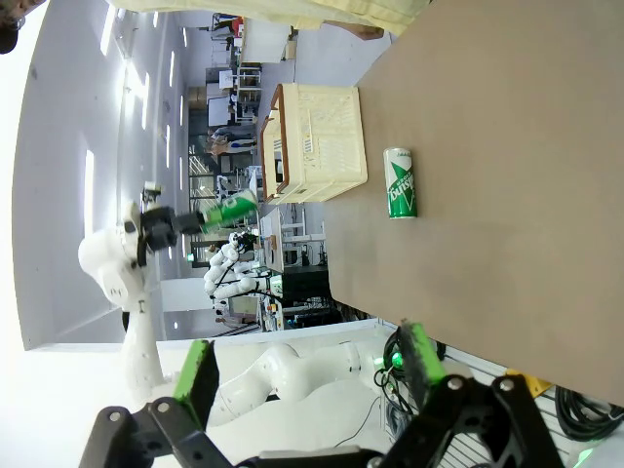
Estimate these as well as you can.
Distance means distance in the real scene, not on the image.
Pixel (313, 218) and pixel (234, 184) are 4.9 feet apart.
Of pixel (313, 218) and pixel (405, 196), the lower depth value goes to pixel (405, 196).
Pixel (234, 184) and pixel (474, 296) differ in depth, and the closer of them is pixel (474, 296).
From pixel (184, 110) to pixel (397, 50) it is 17.4 feet.
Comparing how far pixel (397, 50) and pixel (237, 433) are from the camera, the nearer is pixel (397, 50).
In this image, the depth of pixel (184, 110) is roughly 16.8 feet.
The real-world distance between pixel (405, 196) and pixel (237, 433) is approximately 3.8 feet.
